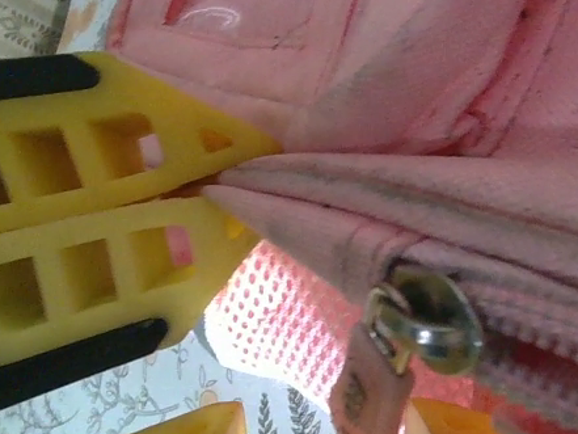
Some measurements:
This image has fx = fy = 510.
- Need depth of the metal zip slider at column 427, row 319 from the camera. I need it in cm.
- Looking through the camera, the metal zip slider at column 427, row 319 is about 5.7 centimetres away.
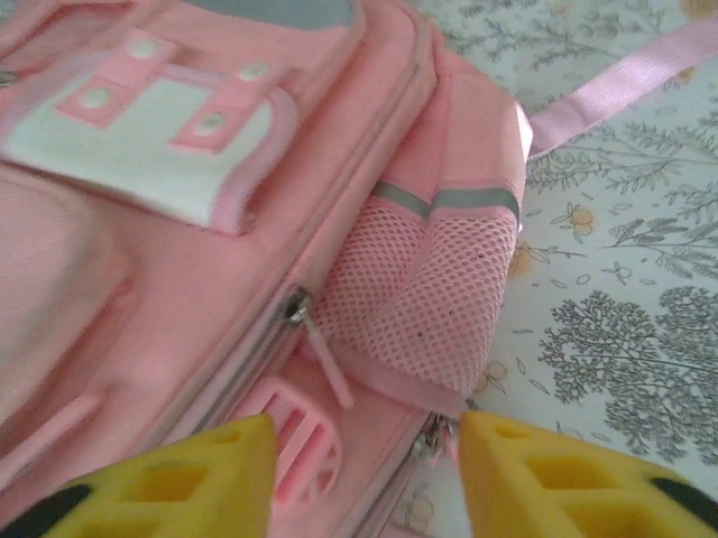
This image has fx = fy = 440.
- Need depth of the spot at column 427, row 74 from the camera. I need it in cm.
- Looking through the camera, the spot at column 427, row 74 is about 21.4 centimetres away.
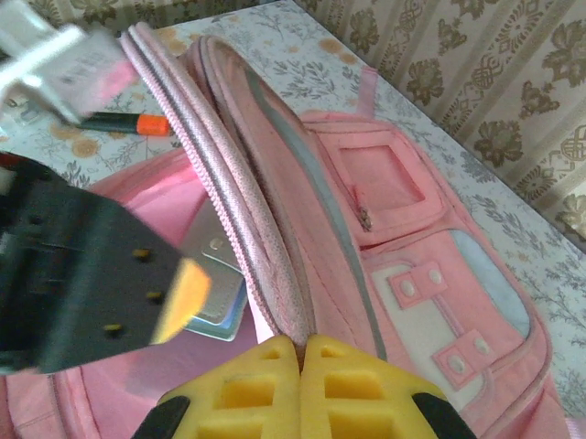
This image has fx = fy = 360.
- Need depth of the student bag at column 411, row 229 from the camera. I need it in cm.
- Looking through the camera, the student bag at column 411, row 229 is about 36.2 centimetres away.
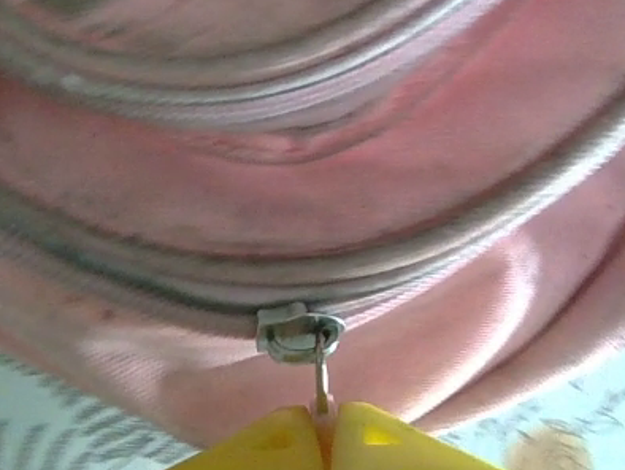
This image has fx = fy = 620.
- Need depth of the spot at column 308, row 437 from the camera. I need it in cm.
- Looking through the camera, the spot at column 308, row 437 is about 8.3 centimetres away.
